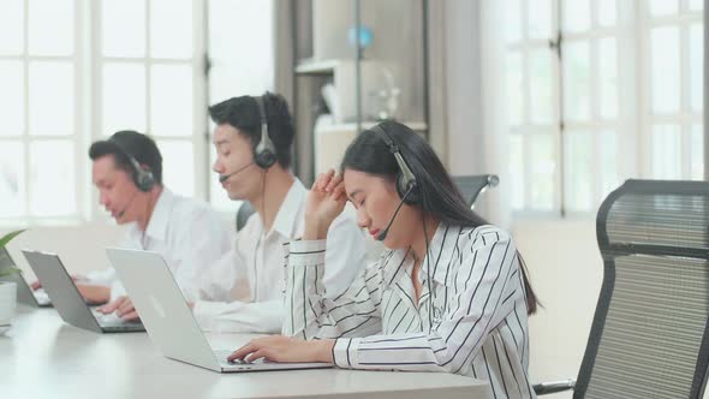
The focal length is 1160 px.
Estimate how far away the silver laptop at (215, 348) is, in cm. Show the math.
Opposite edges: (106, 250), (294, 369)
Real size ≈ 38.4 cm
Size in the image = √((294 − 106)² + (369 − 250)²) = 222 px
Depth = focal length × real size ÷ size in the image = 1160 × 38.4 ÷ 222 = 200.6 cm
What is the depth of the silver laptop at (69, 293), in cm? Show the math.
Opposite edges: (23, 250), (125, 332)
Real size ≈ 30.9 cm
Size in the image = √((125 − 23)² + (332 − 250)²) = 131 px
Depth = focal length × real size ÷ size in the image = 1160 × 30.9 ÷ 131 = 273.6 cm
